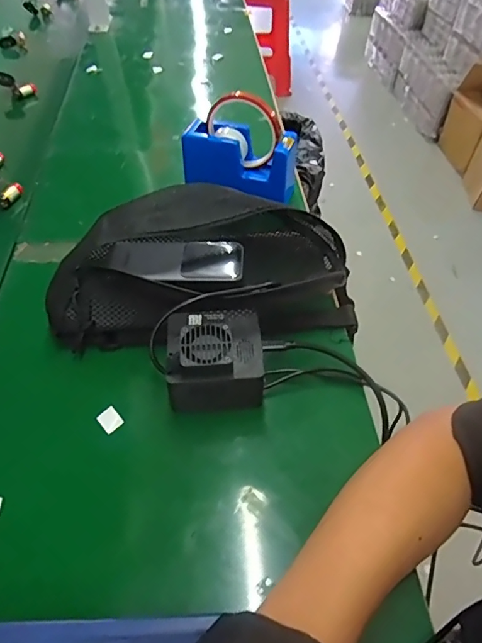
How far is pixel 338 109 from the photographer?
97.77 inches

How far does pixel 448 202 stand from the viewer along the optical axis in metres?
1.887

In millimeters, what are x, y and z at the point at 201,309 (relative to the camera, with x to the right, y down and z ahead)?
(-34, -10, 406)

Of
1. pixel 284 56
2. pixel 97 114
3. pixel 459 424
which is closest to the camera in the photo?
pixel 459 424

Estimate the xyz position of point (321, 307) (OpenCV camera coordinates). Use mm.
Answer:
(79, -13, 466)

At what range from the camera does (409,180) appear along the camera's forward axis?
1967 millimetres

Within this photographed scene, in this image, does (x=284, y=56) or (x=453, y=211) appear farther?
(x=284, y=56)

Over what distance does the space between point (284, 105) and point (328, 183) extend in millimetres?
770

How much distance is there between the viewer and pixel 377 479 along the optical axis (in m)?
0.279

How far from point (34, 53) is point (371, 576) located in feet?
3.641

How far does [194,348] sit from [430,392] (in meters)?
1.031

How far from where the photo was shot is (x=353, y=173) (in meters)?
1.995

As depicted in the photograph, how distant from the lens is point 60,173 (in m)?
0.632

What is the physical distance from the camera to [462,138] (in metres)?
1.958

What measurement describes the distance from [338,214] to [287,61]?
1.209m

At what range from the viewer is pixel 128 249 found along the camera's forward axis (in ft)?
1.433

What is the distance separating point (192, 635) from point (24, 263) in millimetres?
409

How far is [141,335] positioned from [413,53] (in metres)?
2.475

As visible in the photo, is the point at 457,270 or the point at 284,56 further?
the point at 284,56

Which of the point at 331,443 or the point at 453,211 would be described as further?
the point at 453,211

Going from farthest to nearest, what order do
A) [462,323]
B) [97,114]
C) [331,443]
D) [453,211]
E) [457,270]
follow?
1. [453,211]
2. [457,270]
3. [462,323]
4. [97,114]
5. [331,443]

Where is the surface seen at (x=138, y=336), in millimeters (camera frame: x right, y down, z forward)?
(-95, 14, 434)

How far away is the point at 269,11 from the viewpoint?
2344mm
